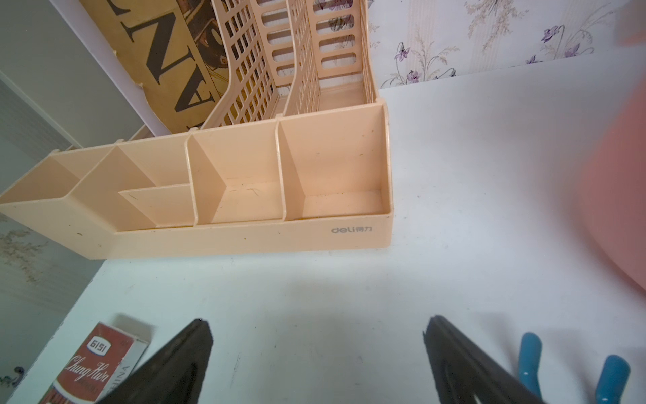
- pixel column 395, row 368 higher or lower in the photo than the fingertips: Lower.
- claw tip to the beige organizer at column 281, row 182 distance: 107 millimeters.
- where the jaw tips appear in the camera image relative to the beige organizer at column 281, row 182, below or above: Below.
